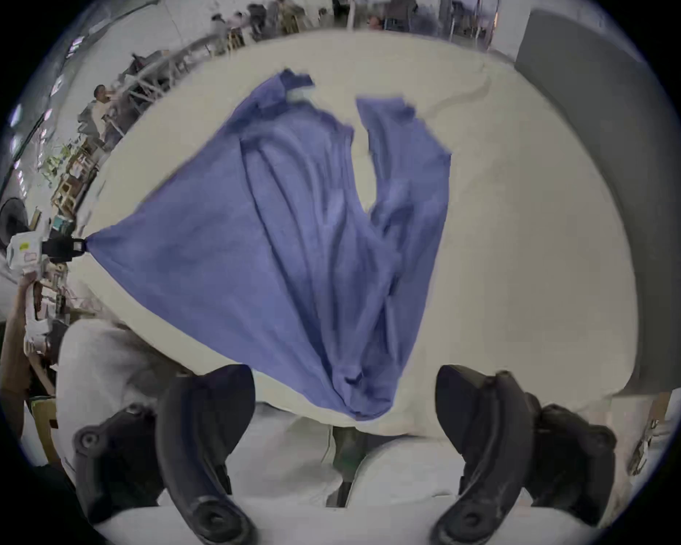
Q1. dist point 328,174 to point 398,200? Measure in meters. A rough figure will do.
A1. roughly 0.09 m

Q2. So is point 520,207 further from the camera than 0.1 m, would you say?
A2. yes

Q3. Give me the depth of point 328,174. Measure in meters. A rough figure will do.
A3. roughly 0.23 m

Q4. How far back from the lens is point 456,172? Measure in meters. A rough figure will do.
A4. roughly 0.22 m

Q5. how far away is point 461,193 from the camera in this shot
Measure in meters. A rough figure will do.
A5. roughly 0.21 m

Q6. What distance is point 383,150 from the camera at? Measure in meters. A rough figure will do.
A6. roughly 0.24 m

Q7. What's the z-distance of point 398,200 from the camera? Measure in meters. A rough figure will do.
A7. roughly 0.21 m

